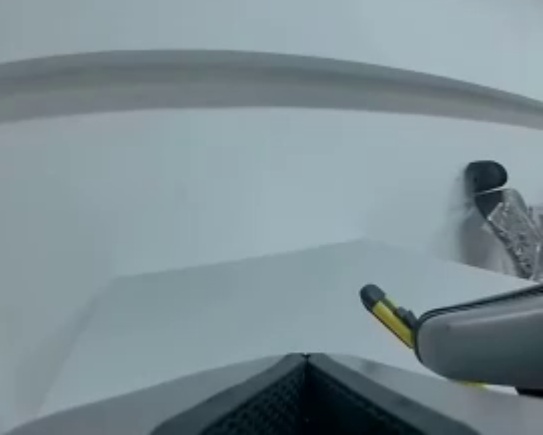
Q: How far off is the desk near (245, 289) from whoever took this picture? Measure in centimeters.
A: The desk near (245, 289) sits about 81.1 cm away.
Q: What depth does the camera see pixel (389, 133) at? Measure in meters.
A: The depth is 1.277 m.
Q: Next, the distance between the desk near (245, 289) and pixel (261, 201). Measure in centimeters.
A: Around 40.8 cm, point to point.
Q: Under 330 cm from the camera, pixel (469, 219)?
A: yep
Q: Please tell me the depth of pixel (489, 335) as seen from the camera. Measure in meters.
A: I'd say 0.080 m.
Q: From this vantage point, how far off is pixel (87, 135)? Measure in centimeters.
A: Roughly 92.8 cm.
